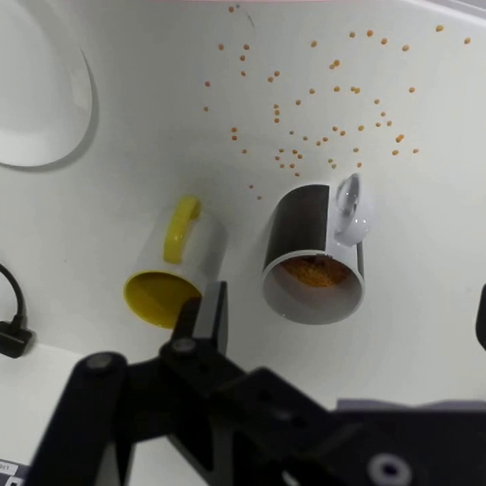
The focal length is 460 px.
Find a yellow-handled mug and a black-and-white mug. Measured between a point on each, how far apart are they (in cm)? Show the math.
Yellow-handled mug: pixel (181, 257), depth ≈ 41.2 cm
Black-and-white mug: pixel (312, 282), depth ≈ 44.6 cm
Difference in the image plane ≈ 12.4 cm
Depth difference = 44.6 - 41.2 = 3.4 cm
Straight-line distance = sqrt(difference in the image plane^2 + depth difference^2) = sqrt(12.4^2 + 3.4^2) = 12.9 cm
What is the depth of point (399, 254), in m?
0.485
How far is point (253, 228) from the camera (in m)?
0.489
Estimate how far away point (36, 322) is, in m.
0.656
